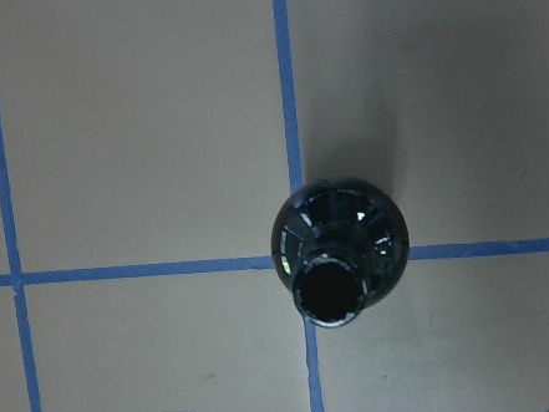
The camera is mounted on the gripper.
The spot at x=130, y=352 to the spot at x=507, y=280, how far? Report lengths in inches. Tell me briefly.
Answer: Approximately 12 in.
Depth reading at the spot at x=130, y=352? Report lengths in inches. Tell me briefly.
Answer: It's 19 in away.
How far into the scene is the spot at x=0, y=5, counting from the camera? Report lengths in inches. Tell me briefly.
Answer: That's 19 in.
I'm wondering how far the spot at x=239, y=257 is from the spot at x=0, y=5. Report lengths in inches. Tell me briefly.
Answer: Roughly 11 in in a straight line.
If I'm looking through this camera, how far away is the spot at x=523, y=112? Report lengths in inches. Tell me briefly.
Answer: Roughly 16 in.
